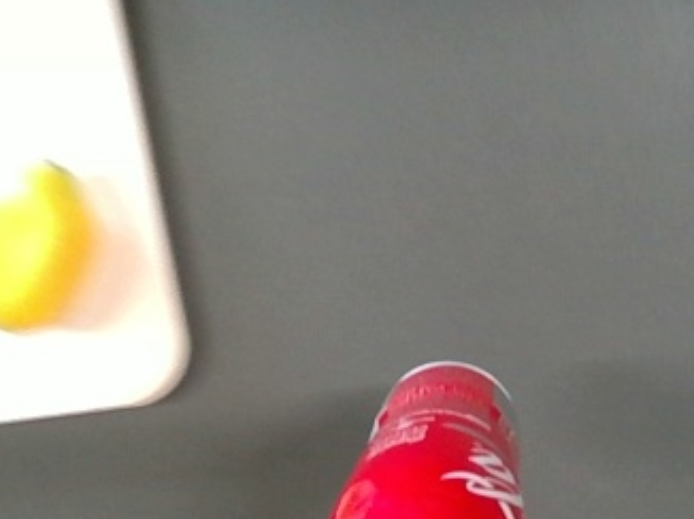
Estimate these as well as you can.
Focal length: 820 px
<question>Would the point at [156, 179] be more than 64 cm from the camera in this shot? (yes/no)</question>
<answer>no</answer>
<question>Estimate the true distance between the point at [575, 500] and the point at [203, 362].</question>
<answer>about 21.3 cm</answer>
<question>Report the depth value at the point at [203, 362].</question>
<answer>about 44.5 cm</answer>
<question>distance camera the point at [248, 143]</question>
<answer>about 43.4 cm</answer>
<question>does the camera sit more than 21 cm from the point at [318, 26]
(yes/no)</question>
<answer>yes</answer>
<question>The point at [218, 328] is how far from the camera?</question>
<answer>about 44.2 cm</answer>
